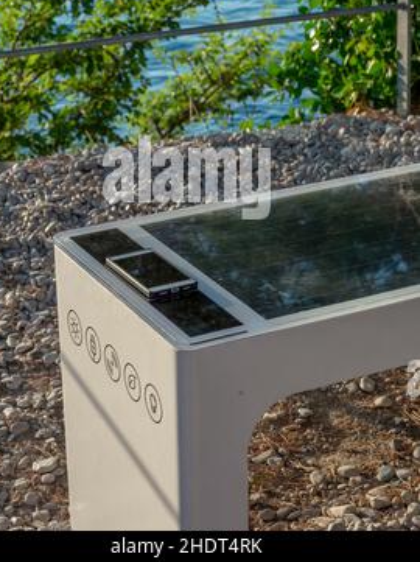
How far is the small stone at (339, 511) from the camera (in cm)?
225.2
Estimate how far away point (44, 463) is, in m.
2.469
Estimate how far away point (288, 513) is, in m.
2.285
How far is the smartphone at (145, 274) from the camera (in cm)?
188.6
